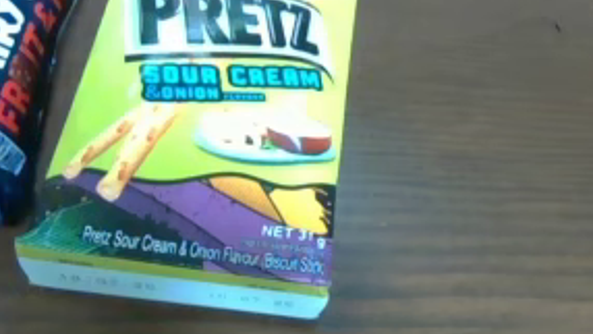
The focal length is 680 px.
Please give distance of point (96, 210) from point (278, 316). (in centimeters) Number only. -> 5.9
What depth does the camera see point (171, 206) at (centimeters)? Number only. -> 18.8
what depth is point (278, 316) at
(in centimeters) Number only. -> 20.5
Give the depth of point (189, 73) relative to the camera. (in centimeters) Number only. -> 21.2
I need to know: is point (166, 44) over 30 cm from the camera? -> nope
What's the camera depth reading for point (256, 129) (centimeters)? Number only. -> 20.4
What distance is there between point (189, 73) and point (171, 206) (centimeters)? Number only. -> 4.5
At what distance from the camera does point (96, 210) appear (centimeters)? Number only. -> 18.5
